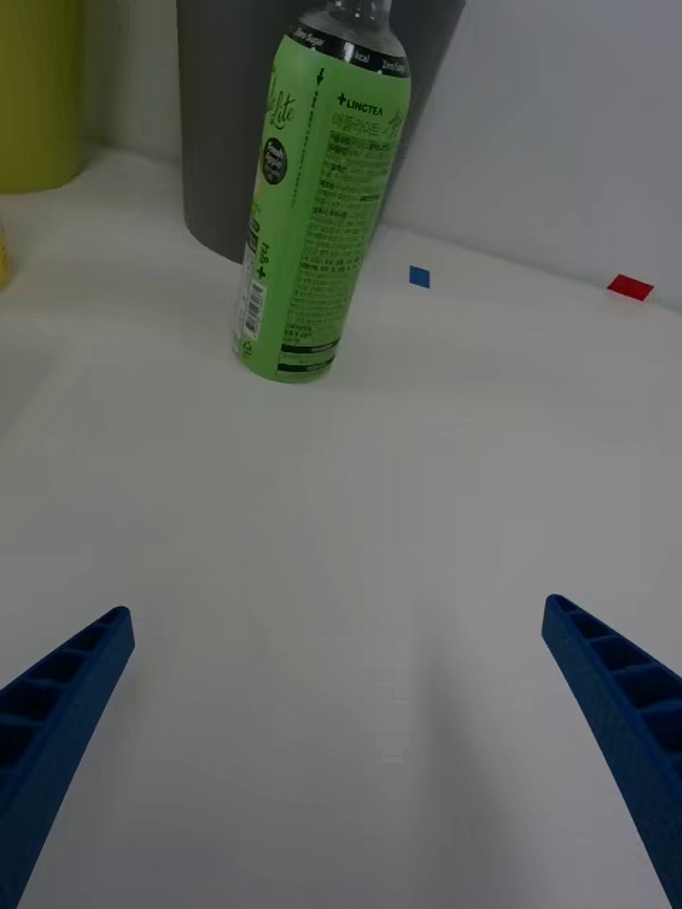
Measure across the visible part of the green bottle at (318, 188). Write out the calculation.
Real size ~ 6.1 cm
Edges: (256, 179), (381, 197)
Size in pixels = sqrt((381 - 256)**2 + (197 - 179)**2) = 126 px
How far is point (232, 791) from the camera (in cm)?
17.2
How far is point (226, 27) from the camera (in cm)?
32.6
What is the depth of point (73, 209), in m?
0.420
